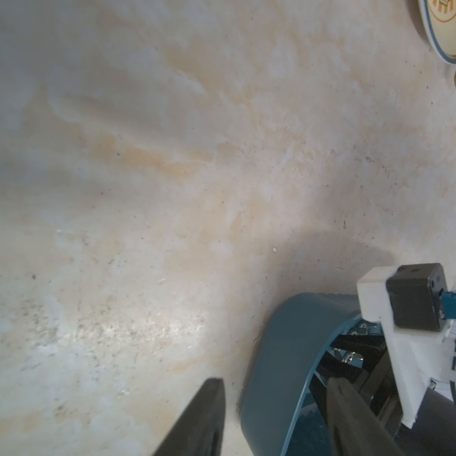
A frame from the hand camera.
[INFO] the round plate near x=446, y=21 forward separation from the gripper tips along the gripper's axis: 25.6 cm.
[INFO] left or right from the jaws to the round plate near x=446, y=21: Right.
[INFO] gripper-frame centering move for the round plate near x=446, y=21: Right by 18.0 cm, then up by 15.3 cm.
